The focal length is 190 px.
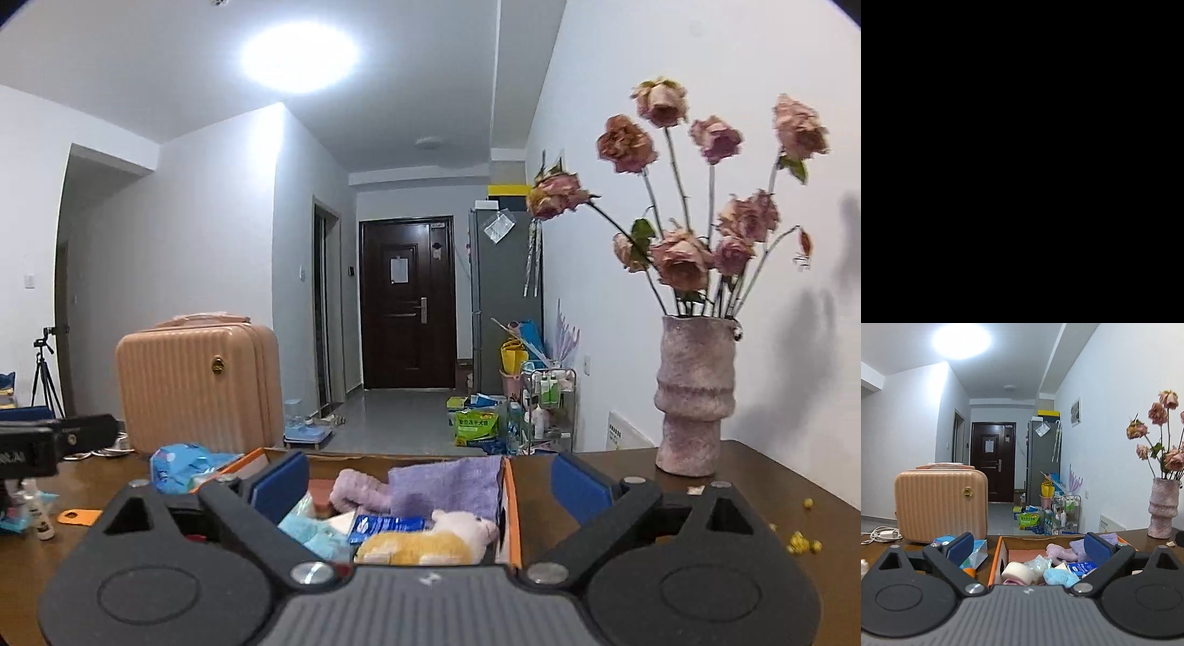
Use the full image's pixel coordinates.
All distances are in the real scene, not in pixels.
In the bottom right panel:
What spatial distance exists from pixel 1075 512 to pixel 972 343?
2.661m

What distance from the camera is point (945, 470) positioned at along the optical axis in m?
0.519

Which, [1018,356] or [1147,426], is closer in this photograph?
[1147,426]

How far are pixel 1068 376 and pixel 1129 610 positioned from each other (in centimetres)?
303.7

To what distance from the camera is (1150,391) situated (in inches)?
32.10

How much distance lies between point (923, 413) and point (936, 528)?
2.593 metres

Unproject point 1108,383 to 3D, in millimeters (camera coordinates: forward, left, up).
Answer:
(1316, -741, 886)

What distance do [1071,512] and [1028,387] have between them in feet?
9.572

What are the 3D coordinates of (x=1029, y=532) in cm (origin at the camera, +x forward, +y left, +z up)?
(273.8, -10.4, -71.9)

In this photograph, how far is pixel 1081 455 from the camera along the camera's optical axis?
83.58 inches

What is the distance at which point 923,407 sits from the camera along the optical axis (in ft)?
7.869

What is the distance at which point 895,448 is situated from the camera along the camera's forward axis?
7.909 ft

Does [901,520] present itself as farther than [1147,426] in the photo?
No

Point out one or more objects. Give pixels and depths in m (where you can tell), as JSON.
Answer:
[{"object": "white roll", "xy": [1017, 571], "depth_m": 0.311}, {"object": "blue packet", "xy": [1080, 568], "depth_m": 0.378}, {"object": "white charger cable", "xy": [876, 535]}, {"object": "orange cardboard box", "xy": [995, 561], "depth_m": 0.331}, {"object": "peach hard case", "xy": [941, 502], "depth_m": 0.495}, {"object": "purple cloth", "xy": [1080, 545]}]

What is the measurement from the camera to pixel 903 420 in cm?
238.4

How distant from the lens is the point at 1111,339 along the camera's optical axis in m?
1.115

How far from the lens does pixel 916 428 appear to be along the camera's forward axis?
2419 millimetres

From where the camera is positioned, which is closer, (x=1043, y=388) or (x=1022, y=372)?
(x=1022, y=372)
